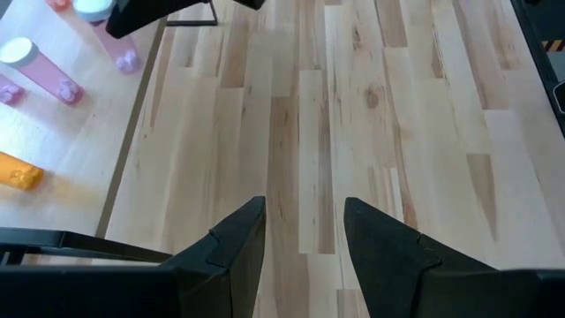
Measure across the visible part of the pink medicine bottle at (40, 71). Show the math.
True size ≈ 3.0 cm
Edges: (34, 81), (49, 59)
Apparent size = √((49 − 34)² + (81 − 59)²) = 27 px
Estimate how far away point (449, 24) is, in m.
0.469
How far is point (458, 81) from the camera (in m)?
0.427
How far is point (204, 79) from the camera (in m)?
0.459
